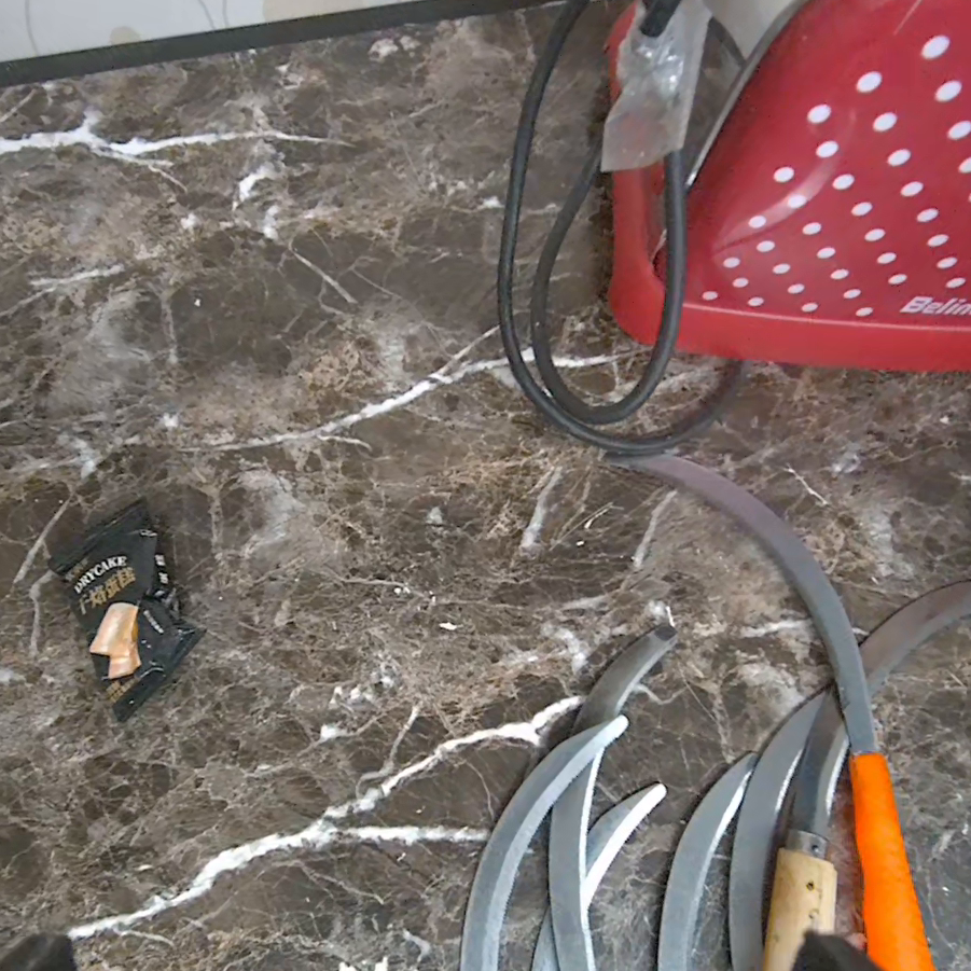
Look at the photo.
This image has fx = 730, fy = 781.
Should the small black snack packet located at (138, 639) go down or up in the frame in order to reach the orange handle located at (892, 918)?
Down
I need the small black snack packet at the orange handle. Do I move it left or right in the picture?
Right
